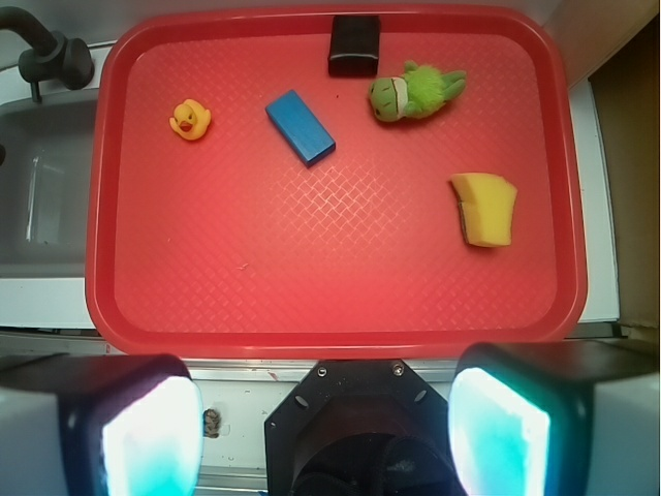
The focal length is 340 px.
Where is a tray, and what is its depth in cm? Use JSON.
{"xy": [341, 337], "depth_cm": 27.5}
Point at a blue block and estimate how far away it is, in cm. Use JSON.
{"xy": [301, 127], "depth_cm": 28.5}
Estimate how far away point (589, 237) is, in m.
0.287
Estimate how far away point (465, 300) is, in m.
0.277
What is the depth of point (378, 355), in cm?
26.5
